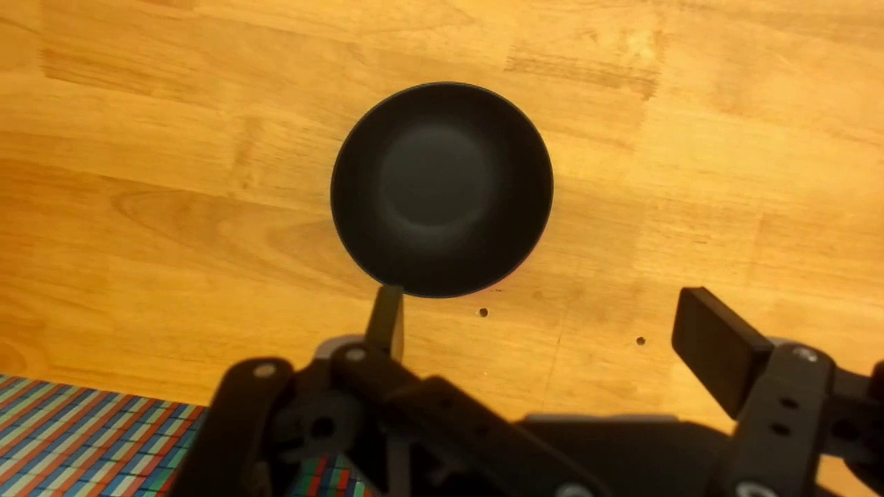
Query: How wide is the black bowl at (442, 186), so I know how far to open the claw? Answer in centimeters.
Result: 17.4 centimeters
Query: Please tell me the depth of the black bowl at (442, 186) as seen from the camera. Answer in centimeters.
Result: 46.3 centimeters
